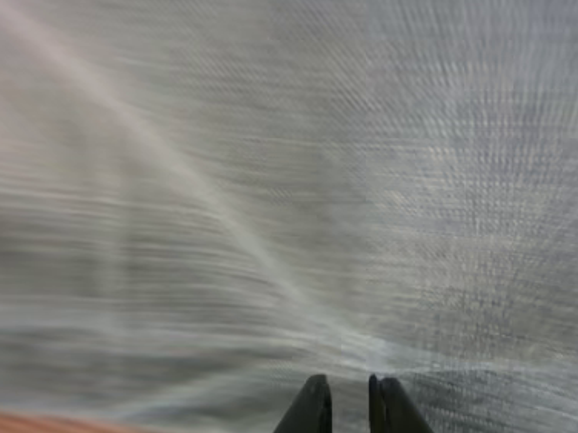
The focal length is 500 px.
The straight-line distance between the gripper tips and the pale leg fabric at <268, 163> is 50 mm.
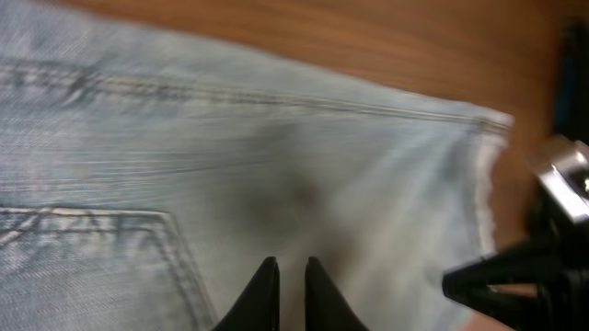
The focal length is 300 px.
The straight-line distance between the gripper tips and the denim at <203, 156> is 96 mm.
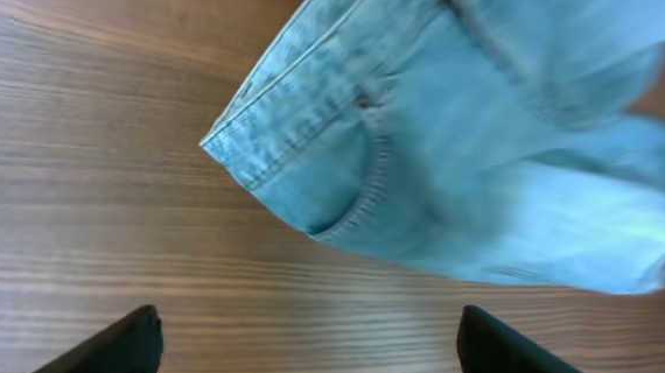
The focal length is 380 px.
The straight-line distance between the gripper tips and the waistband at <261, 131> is 168 mm.
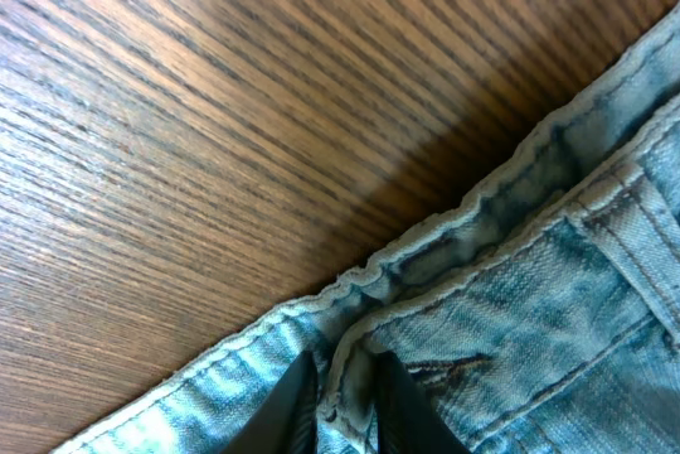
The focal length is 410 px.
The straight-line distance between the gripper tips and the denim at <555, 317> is 53 mm.
